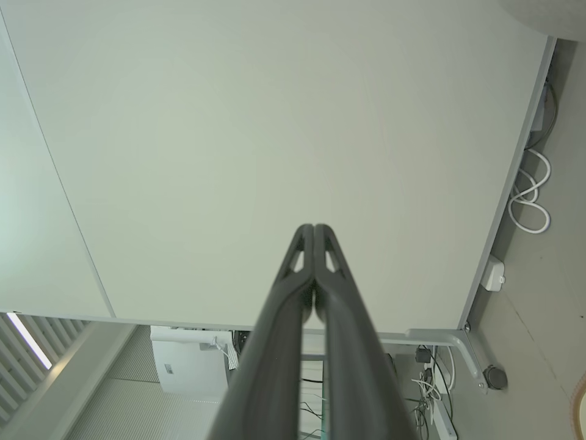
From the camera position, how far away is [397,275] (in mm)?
861

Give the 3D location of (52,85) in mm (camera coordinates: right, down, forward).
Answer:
(-543, -302, 683)

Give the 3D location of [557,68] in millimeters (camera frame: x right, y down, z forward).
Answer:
(603, -347, 604)

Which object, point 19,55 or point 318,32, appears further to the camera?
point 19,55

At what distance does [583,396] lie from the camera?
14.39 inches

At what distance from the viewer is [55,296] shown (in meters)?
1.024

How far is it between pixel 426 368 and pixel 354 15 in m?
1.443

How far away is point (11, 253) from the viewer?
3.106ft

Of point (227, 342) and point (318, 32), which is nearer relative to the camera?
point (318, 32)

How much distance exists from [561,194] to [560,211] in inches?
1.56

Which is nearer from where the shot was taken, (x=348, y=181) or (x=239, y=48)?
(x=239, y=48)

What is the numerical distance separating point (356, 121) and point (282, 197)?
26.2cm

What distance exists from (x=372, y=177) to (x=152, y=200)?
1.880 ft

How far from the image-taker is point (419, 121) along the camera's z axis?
0.641 metres

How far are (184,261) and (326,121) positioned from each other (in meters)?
0.580

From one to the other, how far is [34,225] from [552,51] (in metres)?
1.368

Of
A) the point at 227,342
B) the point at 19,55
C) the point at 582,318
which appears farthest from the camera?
the point at 227,342

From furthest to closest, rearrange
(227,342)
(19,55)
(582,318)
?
(227,342)
(19,55)
(582,318)

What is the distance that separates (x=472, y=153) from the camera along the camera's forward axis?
2.169 ft

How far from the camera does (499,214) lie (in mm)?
725

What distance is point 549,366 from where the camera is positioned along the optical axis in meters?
0.616

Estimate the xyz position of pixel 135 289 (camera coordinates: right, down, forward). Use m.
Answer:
(-0.502, 0.223, 0.985)

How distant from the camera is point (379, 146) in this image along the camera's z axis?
0.679 m
